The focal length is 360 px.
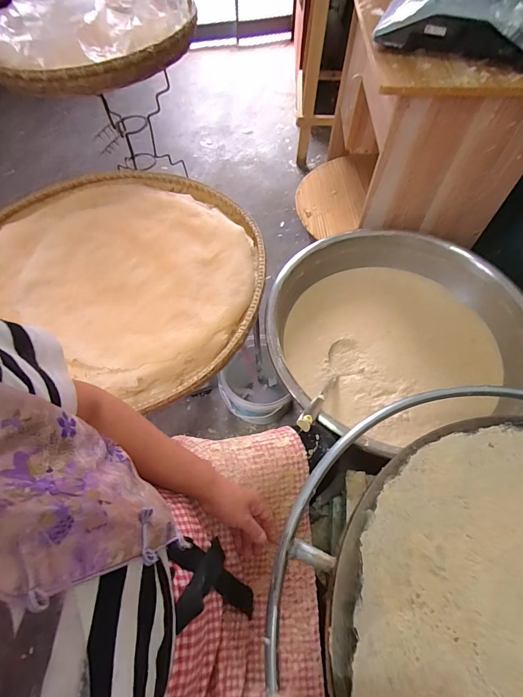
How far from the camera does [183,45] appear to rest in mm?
1101

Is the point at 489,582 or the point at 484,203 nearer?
the point at 489,582

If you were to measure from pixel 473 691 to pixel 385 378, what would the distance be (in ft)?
1.843

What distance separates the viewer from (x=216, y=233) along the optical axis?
36.73 inches

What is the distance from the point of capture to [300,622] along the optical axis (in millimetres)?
556

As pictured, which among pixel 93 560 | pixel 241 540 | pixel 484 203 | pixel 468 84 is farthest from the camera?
pixel 484 203

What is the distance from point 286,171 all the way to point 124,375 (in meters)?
1.450

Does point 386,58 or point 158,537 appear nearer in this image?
point 158,537

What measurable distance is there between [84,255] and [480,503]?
3.279 feet

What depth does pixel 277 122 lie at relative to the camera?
193.4 centimetres

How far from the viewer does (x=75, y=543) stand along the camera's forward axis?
23.2cm

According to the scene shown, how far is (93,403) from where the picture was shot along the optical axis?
436 millimetres

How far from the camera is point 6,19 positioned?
1204 mm

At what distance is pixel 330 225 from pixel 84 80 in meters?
0.891

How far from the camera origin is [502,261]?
1213 mm

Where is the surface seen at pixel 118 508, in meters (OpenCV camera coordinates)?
(-0.107, 0.119, 0.264)

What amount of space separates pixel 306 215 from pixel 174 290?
70.8 cm

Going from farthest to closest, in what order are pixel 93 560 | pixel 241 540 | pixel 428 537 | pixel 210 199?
1. pixel 210 199
2. pixel 241 540
3. pixel 428 537
4. pixel 93 560

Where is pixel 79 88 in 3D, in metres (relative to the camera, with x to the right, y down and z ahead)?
(-0.537, -0.767, 1.041)

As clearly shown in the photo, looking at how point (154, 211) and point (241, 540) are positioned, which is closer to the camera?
point (241, 540)

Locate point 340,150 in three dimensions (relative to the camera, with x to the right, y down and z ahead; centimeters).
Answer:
(31.1, -79.0, 146.1)

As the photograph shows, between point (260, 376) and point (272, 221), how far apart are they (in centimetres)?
80.0

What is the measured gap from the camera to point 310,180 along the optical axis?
1.425 meters
